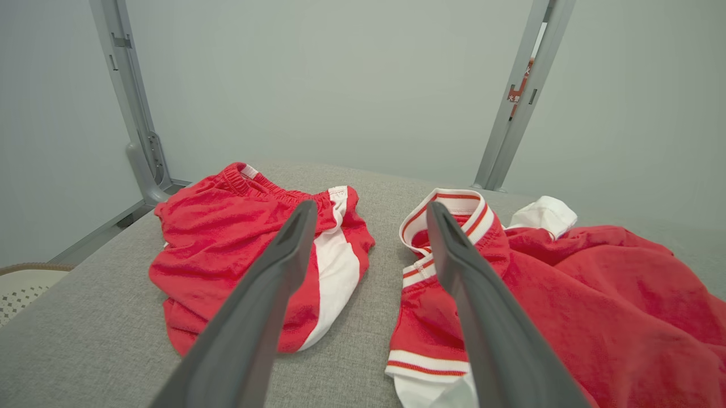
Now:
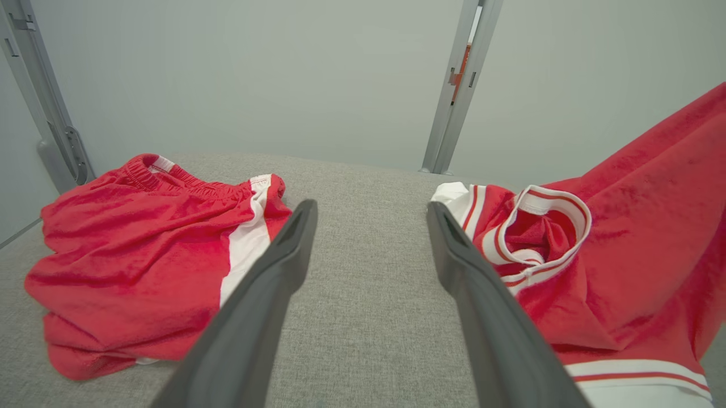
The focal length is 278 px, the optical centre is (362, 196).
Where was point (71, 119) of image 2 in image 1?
[153, 125]
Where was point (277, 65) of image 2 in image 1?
[339, 81]
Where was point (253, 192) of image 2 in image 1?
[332, 202]
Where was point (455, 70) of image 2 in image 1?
[515, 87]
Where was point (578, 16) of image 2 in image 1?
[651, 33]
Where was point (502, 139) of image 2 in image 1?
[563, 157]
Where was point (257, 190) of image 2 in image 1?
[336, 201]
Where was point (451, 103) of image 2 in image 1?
[509, 119]
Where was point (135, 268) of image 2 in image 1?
[240, 265]
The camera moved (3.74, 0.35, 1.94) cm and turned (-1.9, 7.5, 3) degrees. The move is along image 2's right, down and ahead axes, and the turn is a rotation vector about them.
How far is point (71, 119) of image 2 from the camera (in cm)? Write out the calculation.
In image 1: (153, 125)
Lens distortion: too large to triangulate
Depth ≈ 70.1 cm
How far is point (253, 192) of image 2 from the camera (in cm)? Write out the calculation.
In image 1: (332, 202)
Lens distortion: small
With the camera's turn undone = (332, 202) rotated by (1.9, -7.5, -3) degrees = (295, 195)
Disparity in x = 295 - 253 = 42 px
Pixels from centre = 295 - 362 = -67 px
Depth = (focal length * move right - pixels from centre * move ahead) / disparity = (278 * 3.74 - (-67) * 1.94) / 42 = (1039.72 - (-129.98)) / 42 = 1169.7 / 42 = 27.9 cm
